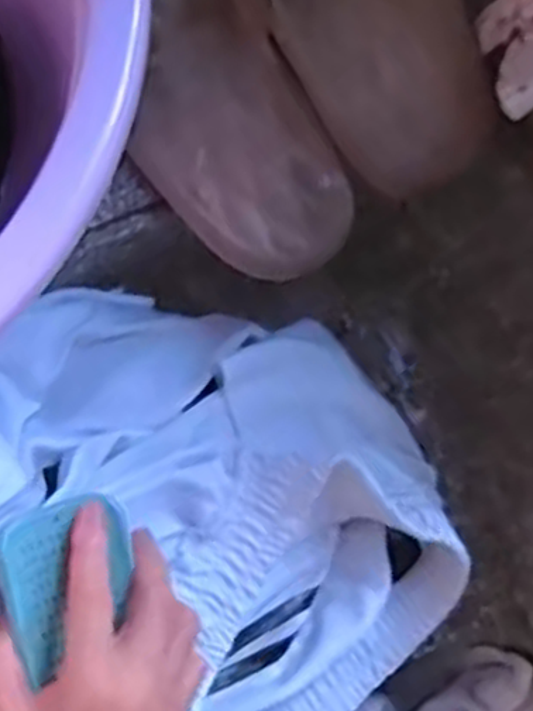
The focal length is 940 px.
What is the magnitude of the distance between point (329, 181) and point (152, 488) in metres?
0.19

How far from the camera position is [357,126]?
1.655 ft

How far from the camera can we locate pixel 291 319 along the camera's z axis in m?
0.59

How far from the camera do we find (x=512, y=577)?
0.59 meters

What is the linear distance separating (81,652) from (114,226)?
22.2cm

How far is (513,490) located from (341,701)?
0.543 feet

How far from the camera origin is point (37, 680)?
16.68 inches

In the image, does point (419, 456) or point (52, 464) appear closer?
point (52, 464)

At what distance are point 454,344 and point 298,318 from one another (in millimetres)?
105

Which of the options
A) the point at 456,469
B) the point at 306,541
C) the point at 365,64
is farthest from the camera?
the point at 456,469

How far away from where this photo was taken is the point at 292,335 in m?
0.57

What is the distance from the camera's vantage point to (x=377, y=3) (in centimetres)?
50.0

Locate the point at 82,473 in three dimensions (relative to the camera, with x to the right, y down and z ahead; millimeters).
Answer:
(-101, 64, 508)

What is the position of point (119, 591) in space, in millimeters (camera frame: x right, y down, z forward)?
(-72, 115, 457)

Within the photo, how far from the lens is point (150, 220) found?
515 mm

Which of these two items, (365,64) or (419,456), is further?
(419,456)

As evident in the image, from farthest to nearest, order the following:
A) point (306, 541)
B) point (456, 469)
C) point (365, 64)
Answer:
1. point (456, 469)
2. point (306, 541)
3. point (365, 64)

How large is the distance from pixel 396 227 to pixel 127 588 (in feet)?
0.96

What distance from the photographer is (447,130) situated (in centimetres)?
50.5

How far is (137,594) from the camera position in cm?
45.6

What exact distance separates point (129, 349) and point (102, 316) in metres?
0.02

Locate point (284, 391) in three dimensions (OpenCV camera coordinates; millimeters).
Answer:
(10, 21, 560)
